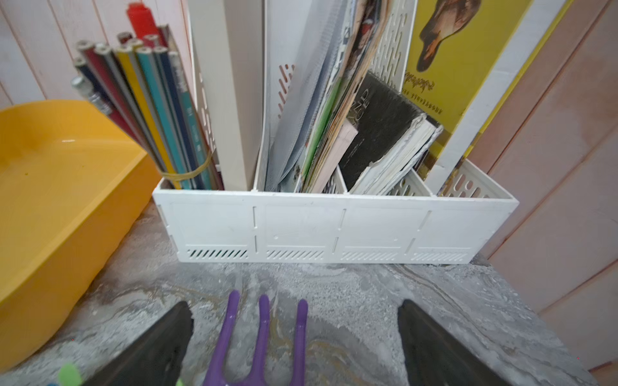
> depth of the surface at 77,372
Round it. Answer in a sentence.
Seen from the camera, the surface at 77,372 lies at a depth of 16 centimetres.
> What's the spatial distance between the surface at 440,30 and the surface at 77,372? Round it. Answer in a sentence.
The distance separating the surface at 440,30 and the surface at 77,372 is roughly 44 centimetres.
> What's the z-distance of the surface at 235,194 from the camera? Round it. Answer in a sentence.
The distance between the camera and the surface at 235,194 comes out to 18 centimetres.
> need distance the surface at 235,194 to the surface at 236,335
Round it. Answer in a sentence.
The direct distance between the surface at 235,194 and the surface at 236,335 works out to 11 centimetres.
